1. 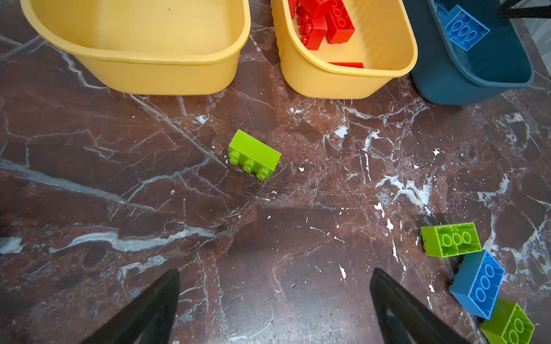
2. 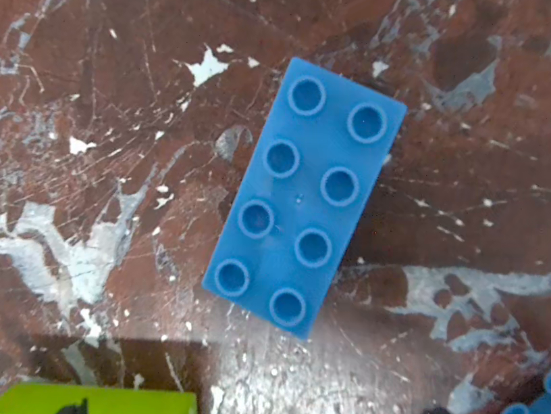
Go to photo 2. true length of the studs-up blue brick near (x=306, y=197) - 0.063 m
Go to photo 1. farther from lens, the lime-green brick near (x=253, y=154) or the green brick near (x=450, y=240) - the green brick
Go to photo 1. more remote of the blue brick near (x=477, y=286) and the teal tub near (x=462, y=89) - the teal tub
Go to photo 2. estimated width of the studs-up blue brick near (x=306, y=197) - 0.032 m
